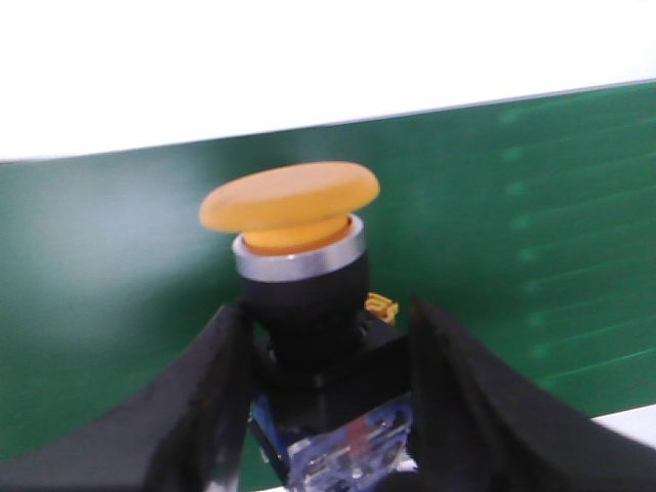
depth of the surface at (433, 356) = 4.2 in
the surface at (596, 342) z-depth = 9.0 in
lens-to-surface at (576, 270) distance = 8.8 in
